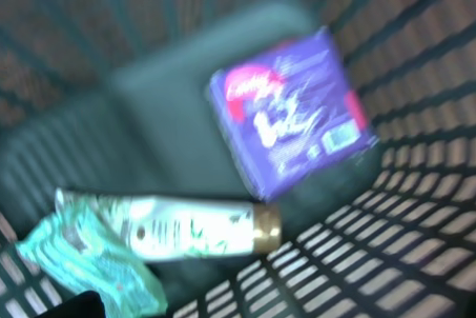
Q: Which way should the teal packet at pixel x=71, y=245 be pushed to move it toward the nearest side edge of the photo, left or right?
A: Left
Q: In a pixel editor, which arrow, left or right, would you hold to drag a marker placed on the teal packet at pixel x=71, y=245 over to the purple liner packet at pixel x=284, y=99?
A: Right
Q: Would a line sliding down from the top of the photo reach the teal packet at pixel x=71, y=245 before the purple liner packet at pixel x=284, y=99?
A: No
